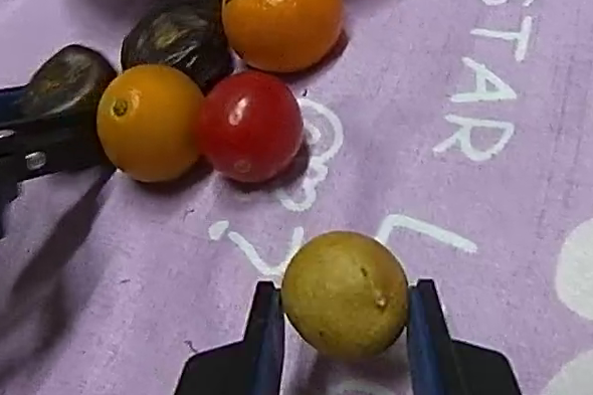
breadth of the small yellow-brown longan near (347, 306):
2.5 cm.
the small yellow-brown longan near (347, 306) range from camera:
10.8 cm.
